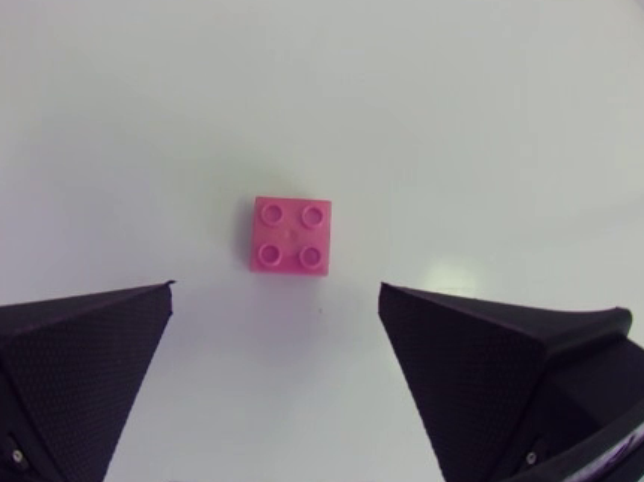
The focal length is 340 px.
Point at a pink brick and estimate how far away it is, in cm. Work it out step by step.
Position in the image: (293, 235)
Edge pixels: (251, 233), (330, 238)
Size in pixels = sqrt((330 - 251)**2 + (238 - 233)**2) = 79 px
Physical size ~ 3.2 cm
Depth = focal length * physical size / size in pixels = 340 * 3.2 / 79 = 13.8 cm
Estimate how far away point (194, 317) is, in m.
0.15
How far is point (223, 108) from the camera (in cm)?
17.1
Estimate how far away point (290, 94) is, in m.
0.17
